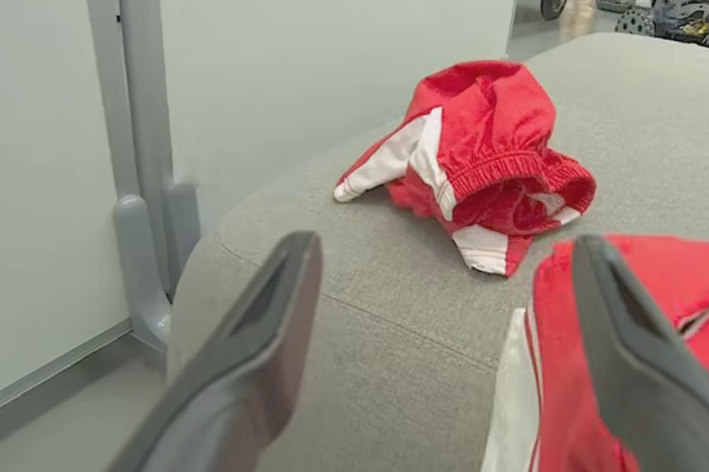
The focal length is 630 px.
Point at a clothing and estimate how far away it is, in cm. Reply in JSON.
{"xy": [469, 167], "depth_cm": 39.2}
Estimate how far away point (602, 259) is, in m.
0.10
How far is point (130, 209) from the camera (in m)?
0.68
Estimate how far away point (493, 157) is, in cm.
38.8
